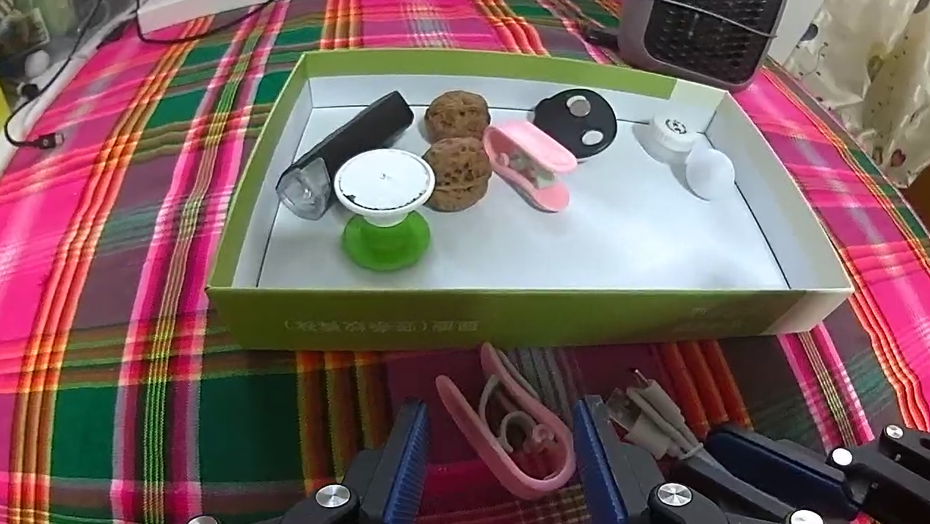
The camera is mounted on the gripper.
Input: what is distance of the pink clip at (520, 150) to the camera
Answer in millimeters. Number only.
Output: 181
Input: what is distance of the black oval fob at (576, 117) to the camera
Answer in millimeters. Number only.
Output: 201
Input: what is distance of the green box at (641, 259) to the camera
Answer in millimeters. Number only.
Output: 186
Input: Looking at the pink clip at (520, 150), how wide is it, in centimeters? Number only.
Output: 2.6
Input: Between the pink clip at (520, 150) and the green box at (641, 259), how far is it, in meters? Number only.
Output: 0.069
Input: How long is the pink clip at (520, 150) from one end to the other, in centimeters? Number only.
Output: 4.4
